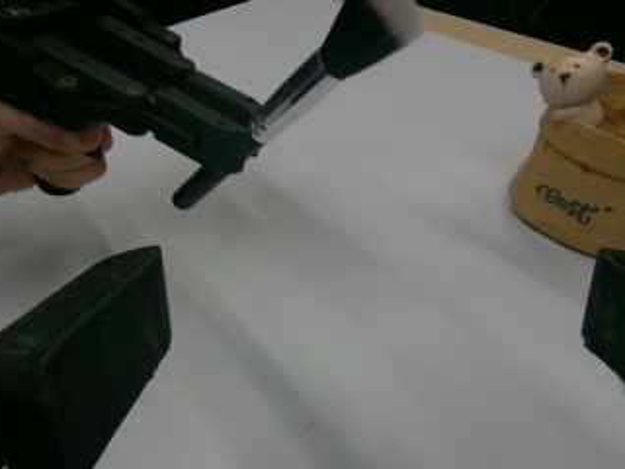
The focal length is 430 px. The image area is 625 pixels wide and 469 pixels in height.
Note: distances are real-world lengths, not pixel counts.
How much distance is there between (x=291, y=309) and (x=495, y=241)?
12.8 cm

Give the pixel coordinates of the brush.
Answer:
(331, 59)

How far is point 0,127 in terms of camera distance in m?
0.186

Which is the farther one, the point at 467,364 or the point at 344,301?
the point at 344,301

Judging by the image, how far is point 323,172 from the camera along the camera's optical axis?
0.317m

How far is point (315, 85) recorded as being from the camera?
5.64 inches

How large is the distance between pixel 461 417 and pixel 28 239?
298 mm

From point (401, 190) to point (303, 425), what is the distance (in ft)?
0.554

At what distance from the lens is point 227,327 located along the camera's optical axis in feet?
0.762

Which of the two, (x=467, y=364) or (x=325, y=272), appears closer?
(x=467, y=364)

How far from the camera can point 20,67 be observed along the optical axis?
161 mm

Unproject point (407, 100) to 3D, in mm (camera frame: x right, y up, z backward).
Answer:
(86, 120, -378)

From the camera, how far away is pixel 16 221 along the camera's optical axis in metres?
0.318

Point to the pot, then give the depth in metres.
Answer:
(608, 163), 0.192 metres

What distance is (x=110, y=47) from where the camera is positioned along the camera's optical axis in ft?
0.637

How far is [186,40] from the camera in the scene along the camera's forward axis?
0.534 m

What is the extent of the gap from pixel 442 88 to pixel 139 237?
28.9 cm

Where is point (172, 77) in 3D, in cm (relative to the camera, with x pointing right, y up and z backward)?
(-6.2, 7.0, -19.3)

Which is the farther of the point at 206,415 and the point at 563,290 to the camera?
the point at 563,290
